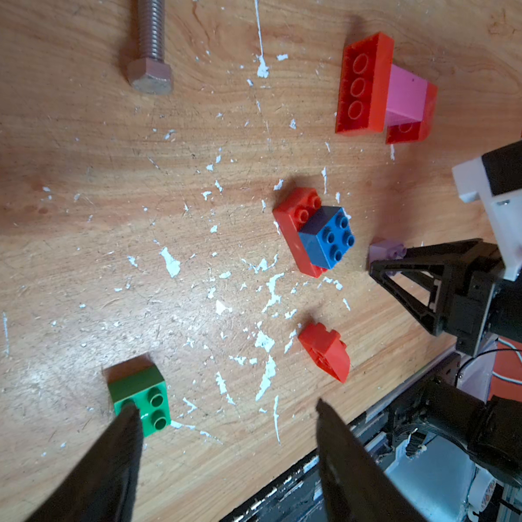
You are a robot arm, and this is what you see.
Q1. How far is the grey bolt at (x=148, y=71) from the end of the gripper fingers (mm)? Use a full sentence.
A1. The separation between the fingertips and the grey bolt at (x=148, y=71) measures 148 millimetres.

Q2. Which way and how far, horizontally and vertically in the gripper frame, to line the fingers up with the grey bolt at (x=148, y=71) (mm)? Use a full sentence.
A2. It's 37 millimetres to the left and 98 millimetres up in the gripper's frame.

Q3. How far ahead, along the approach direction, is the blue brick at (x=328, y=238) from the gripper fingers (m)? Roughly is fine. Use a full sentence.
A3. Depth-wise, along the approach, the blue brick at (x=328, y=238) lies in front of the fingers by 0.14 metres.

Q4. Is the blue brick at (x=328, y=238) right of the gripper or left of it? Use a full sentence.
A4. From the hand's current position, the blue brick at (x=328, y=238) is to the right.

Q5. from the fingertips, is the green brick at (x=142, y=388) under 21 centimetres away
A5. Yes.

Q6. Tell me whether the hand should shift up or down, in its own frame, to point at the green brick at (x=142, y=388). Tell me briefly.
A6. It's down in the gripper's frame.

